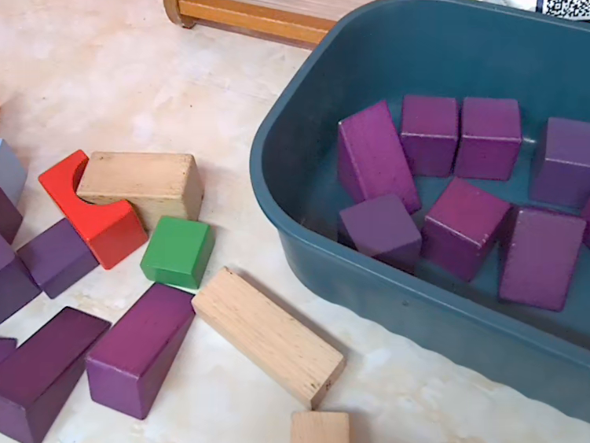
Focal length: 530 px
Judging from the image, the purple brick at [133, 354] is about 6.3 cm long.
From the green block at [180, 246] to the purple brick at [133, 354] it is 6.1 cm.
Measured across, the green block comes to 3.3 cm.
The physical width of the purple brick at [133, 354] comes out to 3.3 cm.
